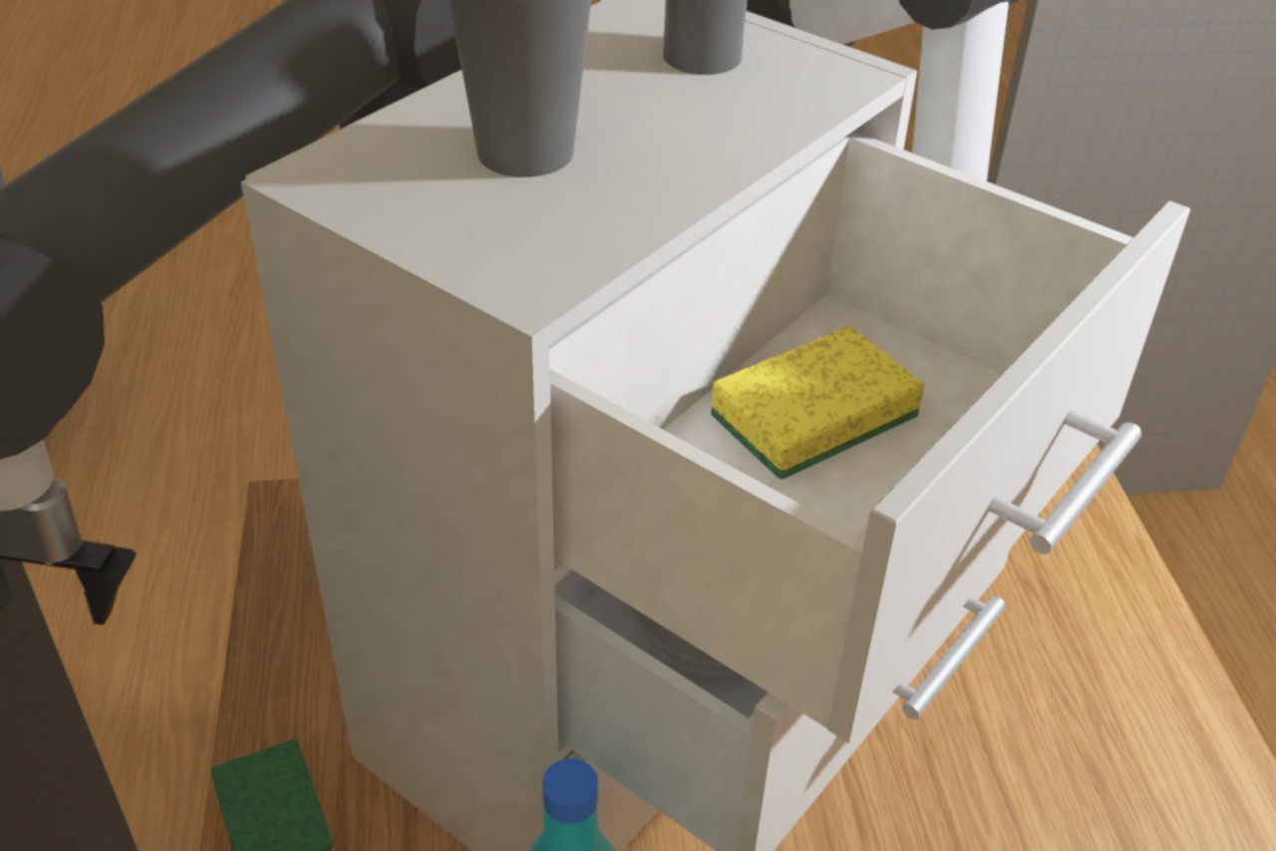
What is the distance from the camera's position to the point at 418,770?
3.065 feet

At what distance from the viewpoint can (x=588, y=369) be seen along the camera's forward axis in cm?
68.7

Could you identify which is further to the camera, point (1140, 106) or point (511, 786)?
point (1140, 106)

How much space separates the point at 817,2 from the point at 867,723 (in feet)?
1.868

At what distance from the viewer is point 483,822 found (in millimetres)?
907

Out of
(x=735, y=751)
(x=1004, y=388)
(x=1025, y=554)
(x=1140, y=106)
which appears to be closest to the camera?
(x=1004, y=388)

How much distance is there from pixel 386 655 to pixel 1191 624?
0.673 m

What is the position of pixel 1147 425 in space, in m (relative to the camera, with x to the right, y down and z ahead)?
(0.910, -0.001, 2.408)

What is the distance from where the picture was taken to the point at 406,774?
952 mm

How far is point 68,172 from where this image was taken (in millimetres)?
722

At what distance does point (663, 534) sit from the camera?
25.01 inches

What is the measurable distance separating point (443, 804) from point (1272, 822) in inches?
23.58

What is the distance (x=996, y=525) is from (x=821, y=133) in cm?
23.2

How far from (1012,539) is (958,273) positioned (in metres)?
0.181

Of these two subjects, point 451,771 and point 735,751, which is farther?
point 451,771

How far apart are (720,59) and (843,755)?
413 millimetres

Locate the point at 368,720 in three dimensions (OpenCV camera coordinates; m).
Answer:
(-0.189, 0.207, 0.946)

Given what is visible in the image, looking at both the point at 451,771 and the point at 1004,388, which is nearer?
the point at 1004,388

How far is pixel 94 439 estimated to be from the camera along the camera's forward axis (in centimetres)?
257.1

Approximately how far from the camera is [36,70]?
368.8cm

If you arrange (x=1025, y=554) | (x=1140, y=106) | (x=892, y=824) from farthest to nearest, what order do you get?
(x=1140, y=106) → (x=1025, y=554) → (x=892, y=824)

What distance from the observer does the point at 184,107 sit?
76.4 cm

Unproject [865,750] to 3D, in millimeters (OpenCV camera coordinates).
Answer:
(172, 246, 1019)
